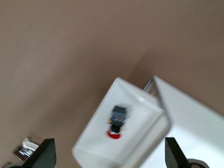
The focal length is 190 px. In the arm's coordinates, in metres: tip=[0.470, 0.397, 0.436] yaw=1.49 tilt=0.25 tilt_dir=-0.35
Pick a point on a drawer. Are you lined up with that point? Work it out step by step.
Drawer: pixel (90, 157)
Going straight down, the gripper lands at: (127, 43)
Offset right in the image ≈ -0.096 m
Offset up in the image ≈ -0.290 m
Image right, in the arm's axes = (cos(yaw), sin(yaw)) = (cos(1.49), sin(1.49)) = (0.081, 0.997)
Image up, in the arm's axes = (-sin(yaw), cos(yaw)) = (-0.997, 0.081)
Move = offset right * image right + offset up * image up = -0.096 * (0.081, 0.997) + (-0.290) * (-0.997, 0.081) = (0.281, -0.119) m
Target = tip + move = (0.470, 0.397) + (0.281, -0.119) = (0.751, 0.278) m
Length of the move = sqrt(0.281^2 + (-0.119)^2) = 0.305 m
Lined up (within 0.02 m)? 0.305 >= 0.02, so no
